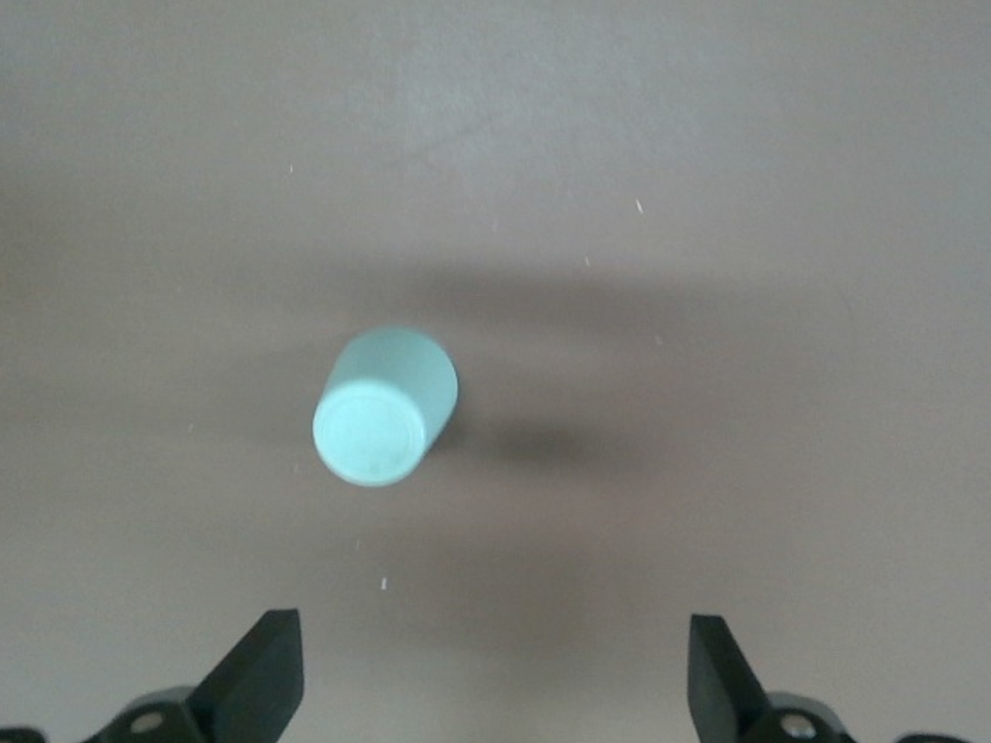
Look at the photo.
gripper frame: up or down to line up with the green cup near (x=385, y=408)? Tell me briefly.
Move up.
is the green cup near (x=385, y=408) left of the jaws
Yes
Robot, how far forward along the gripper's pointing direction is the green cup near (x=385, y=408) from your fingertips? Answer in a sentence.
Along the gripper's pointing direction, the green cup near (x=385, y=408) lies ahead of the fingertips by 6.4 in.
